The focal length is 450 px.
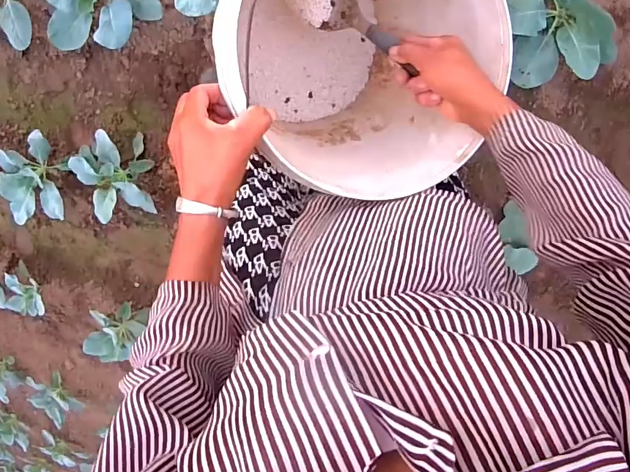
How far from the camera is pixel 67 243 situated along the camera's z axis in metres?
1.55

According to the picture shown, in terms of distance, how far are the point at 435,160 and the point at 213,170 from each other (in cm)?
25.5

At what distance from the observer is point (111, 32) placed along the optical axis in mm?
927

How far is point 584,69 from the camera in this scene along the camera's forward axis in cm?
83.3

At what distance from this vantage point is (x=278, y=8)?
0.59 m

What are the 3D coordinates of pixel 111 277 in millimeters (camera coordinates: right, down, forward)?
(-741, 171, 1536)

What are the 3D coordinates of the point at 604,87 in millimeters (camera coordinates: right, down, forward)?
(799, -364, 988)

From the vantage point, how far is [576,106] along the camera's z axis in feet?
3.47

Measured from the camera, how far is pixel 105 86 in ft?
4.01

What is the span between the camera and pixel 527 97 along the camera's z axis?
1.05 metres

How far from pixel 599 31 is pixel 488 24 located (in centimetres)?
61.3

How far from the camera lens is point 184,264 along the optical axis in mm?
364

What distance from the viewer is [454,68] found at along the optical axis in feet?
1.34

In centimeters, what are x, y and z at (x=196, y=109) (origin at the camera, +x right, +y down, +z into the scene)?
(-10.1, -10.7, 36.4)
